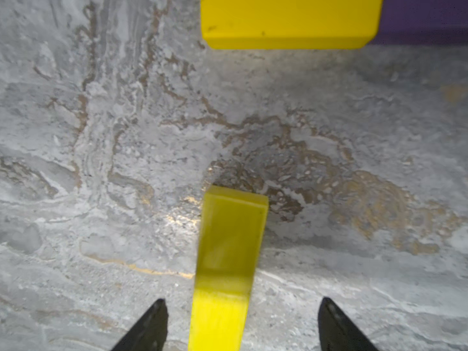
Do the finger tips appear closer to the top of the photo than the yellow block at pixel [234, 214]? No.
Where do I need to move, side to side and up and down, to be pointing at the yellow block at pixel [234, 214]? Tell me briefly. Go 0.2 in left and 1.4 in up.
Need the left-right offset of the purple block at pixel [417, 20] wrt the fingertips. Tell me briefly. I'd say 2.2 in right.
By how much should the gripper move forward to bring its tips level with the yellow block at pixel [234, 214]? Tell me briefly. 0.7 in or so.
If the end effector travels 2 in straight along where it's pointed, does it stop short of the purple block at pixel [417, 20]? No
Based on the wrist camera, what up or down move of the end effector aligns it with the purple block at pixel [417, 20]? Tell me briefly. Around 4.0 in up, I think.
